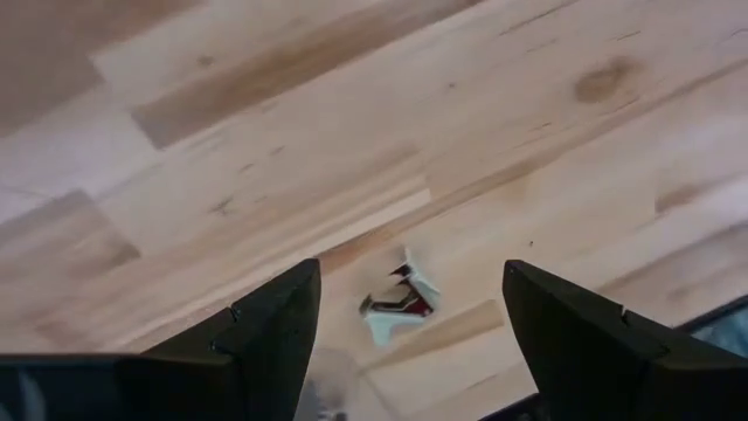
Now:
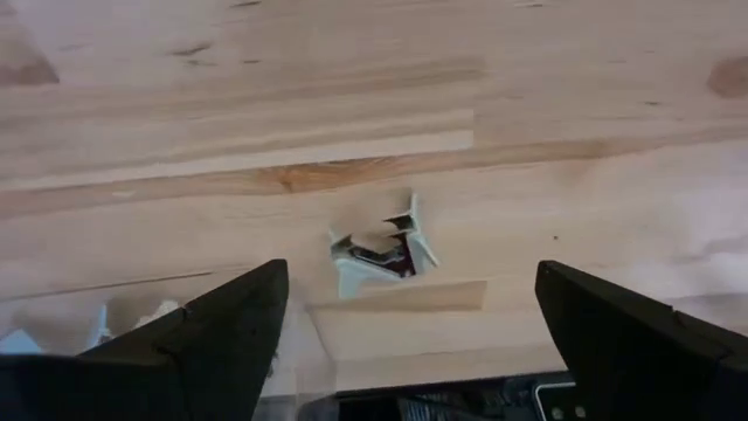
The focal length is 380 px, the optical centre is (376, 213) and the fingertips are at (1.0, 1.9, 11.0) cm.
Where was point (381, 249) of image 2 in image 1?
[397, 299]
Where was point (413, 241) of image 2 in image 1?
[416, 282]
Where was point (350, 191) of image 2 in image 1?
[357, 262]
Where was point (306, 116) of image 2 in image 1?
[307, 221]
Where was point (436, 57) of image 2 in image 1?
[382, 151]
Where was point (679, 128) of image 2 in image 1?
[572, 134]
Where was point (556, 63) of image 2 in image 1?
[464, 125]
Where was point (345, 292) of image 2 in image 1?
[380, 341]
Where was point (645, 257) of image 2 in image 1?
[610, 234]
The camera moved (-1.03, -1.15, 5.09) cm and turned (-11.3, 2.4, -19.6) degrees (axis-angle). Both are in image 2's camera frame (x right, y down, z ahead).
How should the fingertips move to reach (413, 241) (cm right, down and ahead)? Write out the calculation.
Same point in image 1: (416, 282)
Lens distortion: small
Corrected for the turn = (416, 282) rotated by (11.3, -2.4, 19.6) degrees = (387, 214)
Parallax in y = 214 - 241 = -27 px
Pixels from centre = 214 - 213 = 1 px
Depth = (focal length × move down - pixels from centre × move ahead) / parallax = (380 × (-1.15) - 1 × 5.09) / (-27) = (-437 - 5.09) / (-27) = -442.09 / (-27) = 16.4 cm
Right of the camera = (x - centre x) × depth / focal length = (413 - 376) × 16.4 / 380 = 1.6 cm
Down from the camera = (y - centre y) × depth / focal length = (241 - 213) × 16.4 / 380 = 1.2 cm
Offset = (right, down, depth) - fingertips = (1.6, 1.2, 16.4) - (1.0, 1.9, 11.0) = (0.6, -0.7, 5.4) cm
Between the fingers? no
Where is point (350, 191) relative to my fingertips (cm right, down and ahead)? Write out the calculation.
Same point in image 1: (357, 262)
Lens distortion: small
Corrected for the turn = (357, 262) rotated by (11.3, -2.4, 19.6) degrees = (339, 176)
Parallax in y = 176 - 191 = -15 px
Pixels from centre = 176 - 213 = -37 px
Depth = (focal length × move down - pixels from centre × move ahead) / parallax = (380 × (-1.15) - (-37) × 5.09) / (-15) = (-437 - (-188.33)) / (-15) = -248.67 / (-15) = 16.6 cm
Right of the camera = (x - centre x) × depth / focal length = (350 - 376) × 16.6 / 380 = -1.1 cm
Down from the camera = (y - centre y) × depth / focal length = (191 - 213) × 16.6 / 380 = -1.0 cm
Offset = (right, down, depth) - fingertips = (-1.1, -1.0, 16.6) - (1.0, 1.9, 11.0) = (-2.1, -2.9, 5.6) cm
Between the fingers? no
